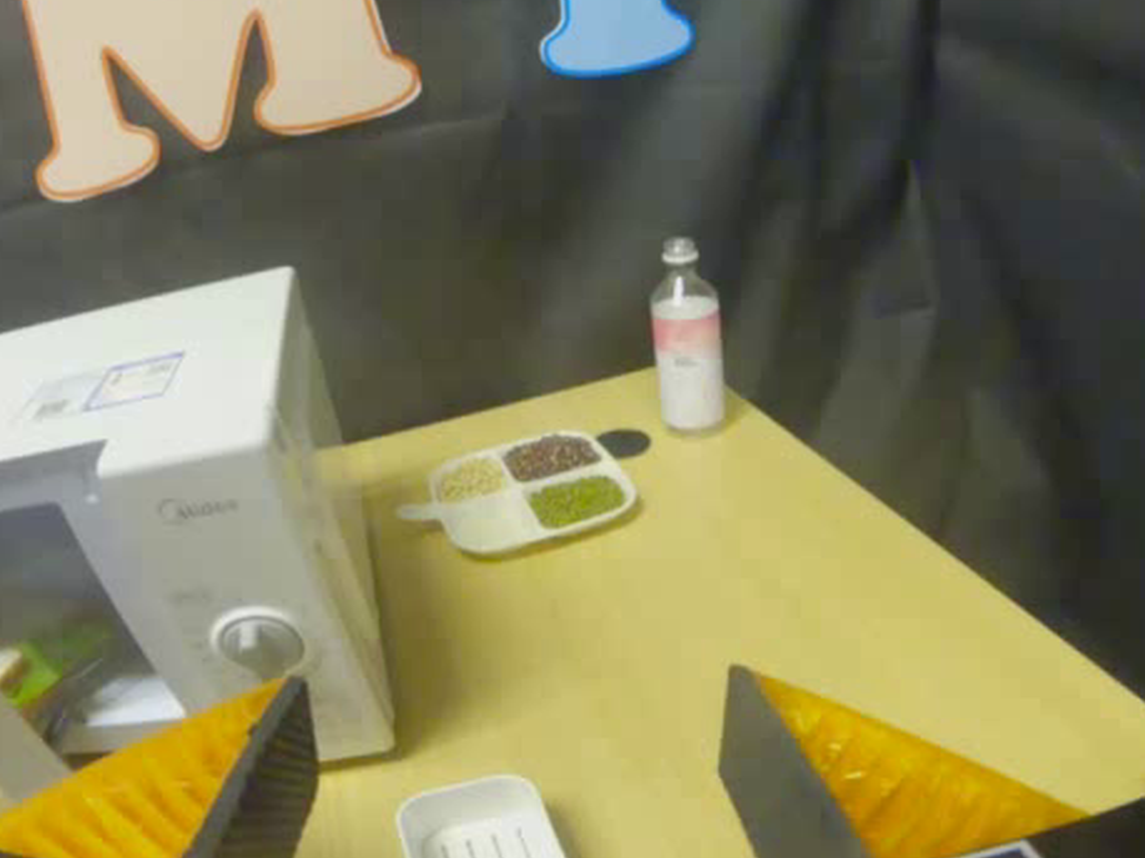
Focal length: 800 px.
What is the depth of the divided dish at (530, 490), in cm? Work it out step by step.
Real size ≈ 16.5 cm
Edges: (432, 520), (621, 466)
Apparent size = √((621 - 432)² + (520 - 466)²) = 197 px
Depth = focal length × real size / apparent size = 800 × 16.5 / 197 = 67.0 cm
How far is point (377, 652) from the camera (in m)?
0.437
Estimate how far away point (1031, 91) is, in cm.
66.8
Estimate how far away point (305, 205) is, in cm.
70.1
